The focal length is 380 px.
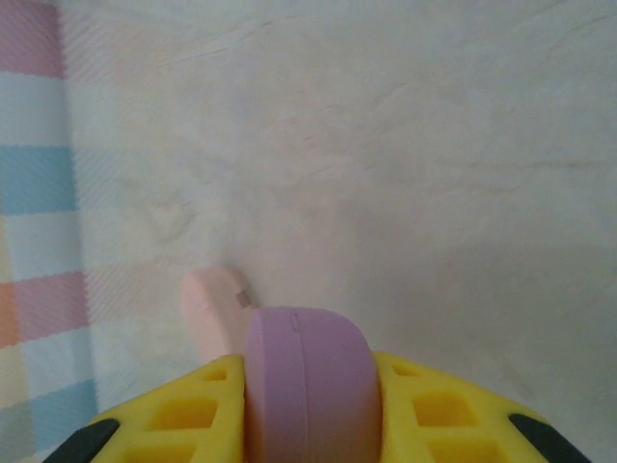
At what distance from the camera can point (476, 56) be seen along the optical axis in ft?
0.33

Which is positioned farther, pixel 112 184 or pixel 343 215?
pixel 112 184

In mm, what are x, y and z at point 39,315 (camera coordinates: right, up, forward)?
(-369, -116, 522)

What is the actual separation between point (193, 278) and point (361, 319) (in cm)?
9.2

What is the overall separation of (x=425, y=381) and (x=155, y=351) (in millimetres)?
297

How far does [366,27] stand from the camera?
4.91 inches

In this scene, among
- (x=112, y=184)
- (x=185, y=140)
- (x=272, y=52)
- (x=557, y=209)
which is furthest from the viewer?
(x=112, y=184)

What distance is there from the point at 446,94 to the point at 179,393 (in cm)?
10.2

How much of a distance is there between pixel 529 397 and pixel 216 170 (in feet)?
0.56

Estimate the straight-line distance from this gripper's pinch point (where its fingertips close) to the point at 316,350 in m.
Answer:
0.02

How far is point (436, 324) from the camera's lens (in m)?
0.12

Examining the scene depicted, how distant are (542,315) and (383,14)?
100mm

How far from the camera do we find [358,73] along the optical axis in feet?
0.42

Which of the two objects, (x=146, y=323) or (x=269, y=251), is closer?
(x=269, y=251)

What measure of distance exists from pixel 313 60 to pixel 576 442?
14.4 cm

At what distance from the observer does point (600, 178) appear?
0.275ft

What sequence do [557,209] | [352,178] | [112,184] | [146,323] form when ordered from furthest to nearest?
[112,184], [146,323], [352,178], [557,209]

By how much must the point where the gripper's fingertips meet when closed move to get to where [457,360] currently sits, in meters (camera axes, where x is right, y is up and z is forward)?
(0.045, -0.004, 0.022)

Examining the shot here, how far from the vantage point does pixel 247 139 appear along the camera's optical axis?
0.18m

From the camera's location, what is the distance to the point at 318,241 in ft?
0.51

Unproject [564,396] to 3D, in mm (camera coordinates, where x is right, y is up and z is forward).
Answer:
(65, -41, 94)

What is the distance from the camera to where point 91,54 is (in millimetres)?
359

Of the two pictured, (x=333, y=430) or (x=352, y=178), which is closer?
(x=333, y=430)

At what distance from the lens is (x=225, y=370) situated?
8.1 centimetres

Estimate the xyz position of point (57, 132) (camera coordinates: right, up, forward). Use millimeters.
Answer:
(-332, 135, 504)

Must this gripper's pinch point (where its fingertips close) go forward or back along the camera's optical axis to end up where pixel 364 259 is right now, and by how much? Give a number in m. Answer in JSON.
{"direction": "forward", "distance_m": 0.045}

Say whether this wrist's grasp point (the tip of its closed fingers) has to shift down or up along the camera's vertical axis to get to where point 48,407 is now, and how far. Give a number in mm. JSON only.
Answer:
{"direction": "down", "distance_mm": 221}
